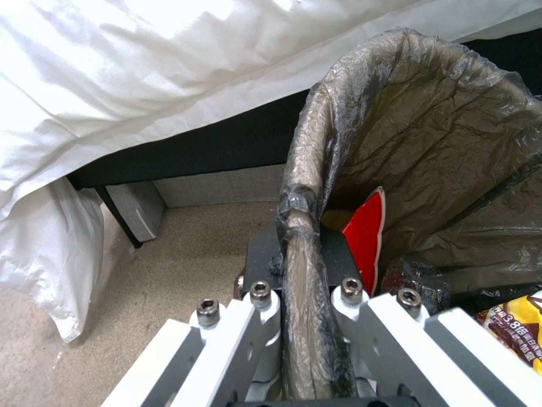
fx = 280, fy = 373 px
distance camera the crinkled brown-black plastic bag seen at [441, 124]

0.194 meters

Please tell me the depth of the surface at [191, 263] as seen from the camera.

0.655 meters

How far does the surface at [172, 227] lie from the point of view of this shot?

0.732 meters

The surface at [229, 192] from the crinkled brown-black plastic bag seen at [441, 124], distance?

0.583 meters

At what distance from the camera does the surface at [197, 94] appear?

0.408 meters

